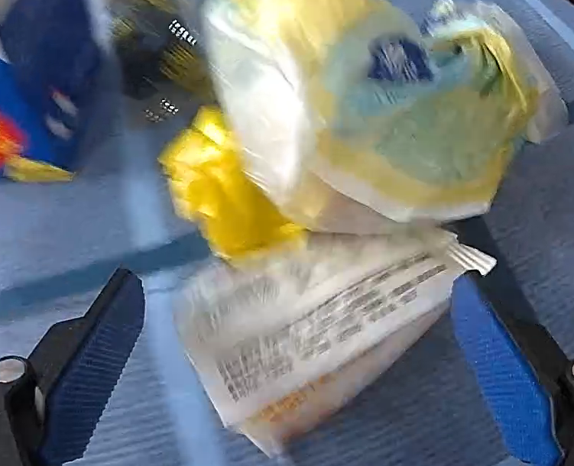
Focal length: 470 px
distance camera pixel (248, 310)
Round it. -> 5 inches
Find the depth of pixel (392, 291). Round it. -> 5 inches
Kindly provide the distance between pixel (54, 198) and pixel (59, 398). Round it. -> 4 inches
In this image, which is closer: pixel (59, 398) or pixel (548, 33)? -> Pixel (59, 398)
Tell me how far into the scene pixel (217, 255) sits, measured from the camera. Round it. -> 6 inches
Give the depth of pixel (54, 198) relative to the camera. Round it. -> 6 inches
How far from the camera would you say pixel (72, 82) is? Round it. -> 6 inches
